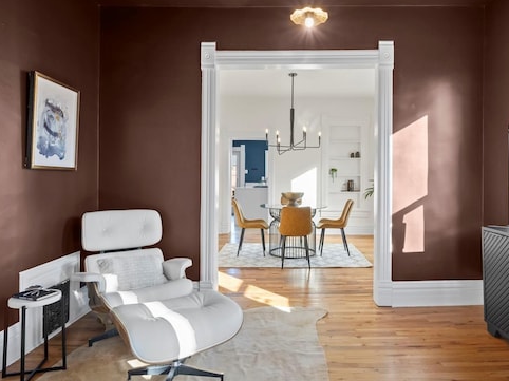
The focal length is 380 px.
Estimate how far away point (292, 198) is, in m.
5.418
